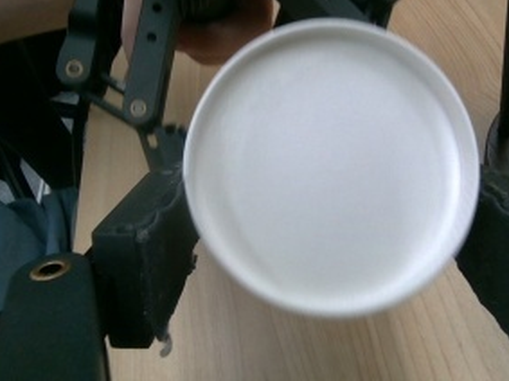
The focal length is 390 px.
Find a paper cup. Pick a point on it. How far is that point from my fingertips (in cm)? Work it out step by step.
Where the fingertips would meet: at (319, 187), depth ≈ 11.2 cm
Paper cup: at (330, 153), depth ≈ 7.6 cm
Forward = object depth - fingertip depth = 7.6 - 11.2 = -3.6 cm
Right of the fingertips ≈ -0.1 cm
Down from the fingertips ≈ -0.9 cm
Straight-line distance = sqrt(forward^2 + right^2 + down^2) = sqrt((-3.6)^2 + (-0.1)^2 + (-0.9)^2) = 3.7 cm
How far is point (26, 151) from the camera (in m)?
0.42
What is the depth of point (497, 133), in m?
0.22
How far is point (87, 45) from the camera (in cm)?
13.0
